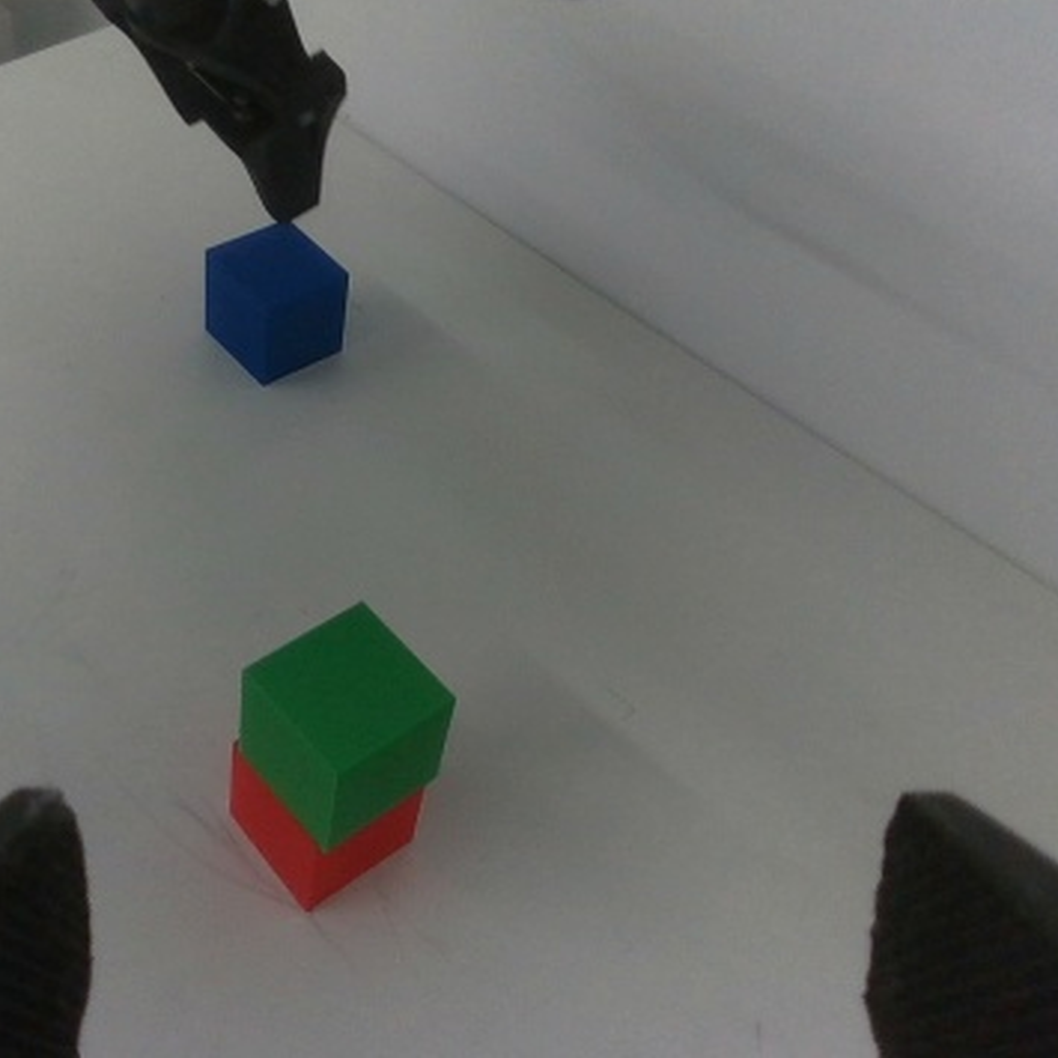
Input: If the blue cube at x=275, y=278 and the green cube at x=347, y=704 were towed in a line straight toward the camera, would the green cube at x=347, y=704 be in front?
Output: yes
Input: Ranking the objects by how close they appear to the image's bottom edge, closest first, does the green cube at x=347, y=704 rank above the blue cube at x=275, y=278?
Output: yes
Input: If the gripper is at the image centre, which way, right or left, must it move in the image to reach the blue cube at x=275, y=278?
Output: left
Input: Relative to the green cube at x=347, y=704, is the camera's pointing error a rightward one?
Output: yes
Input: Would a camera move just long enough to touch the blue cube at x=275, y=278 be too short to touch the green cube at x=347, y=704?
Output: no
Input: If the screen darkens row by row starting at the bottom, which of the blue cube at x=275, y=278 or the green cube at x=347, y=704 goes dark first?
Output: the green cube
